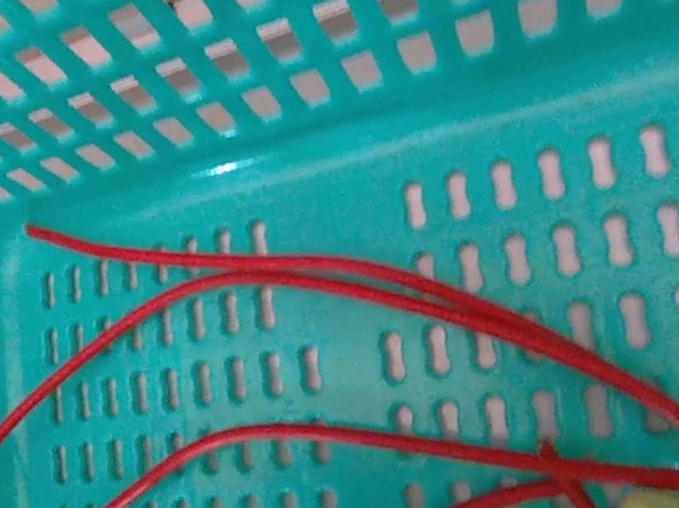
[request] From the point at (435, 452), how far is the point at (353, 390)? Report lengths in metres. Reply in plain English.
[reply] The point at (435, 452) and the point at (353, 390) are 0.021 m apart.
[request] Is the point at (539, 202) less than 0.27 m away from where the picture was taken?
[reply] Yes.
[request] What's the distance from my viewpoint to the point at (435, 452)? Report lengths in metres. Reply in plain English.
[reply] The camera is separated from the point at (435, 452) by 0.122 m.
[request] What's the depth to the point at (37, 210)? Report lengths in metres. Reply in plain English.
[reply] The point at (37, 210) is at a depth of 0.157 m.
